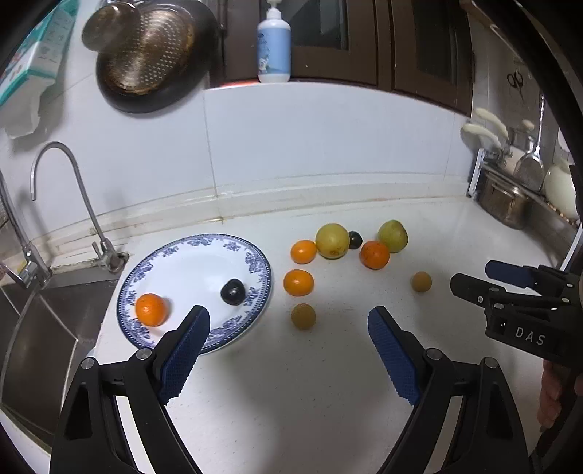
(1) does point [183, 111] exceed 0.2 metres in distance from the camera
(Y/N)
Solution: Y.
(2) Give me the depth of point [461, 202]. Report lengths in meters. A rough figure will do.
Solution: 0.49
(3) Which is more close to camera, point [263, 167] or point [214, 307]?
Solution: point [214, 307]
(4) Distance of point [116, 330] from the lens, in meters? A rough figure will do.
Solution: 0.21
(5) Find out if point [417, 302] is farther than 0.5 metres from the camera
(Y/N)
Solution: N.
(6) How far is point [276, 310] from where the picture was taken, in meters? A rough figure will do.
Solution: 0.25
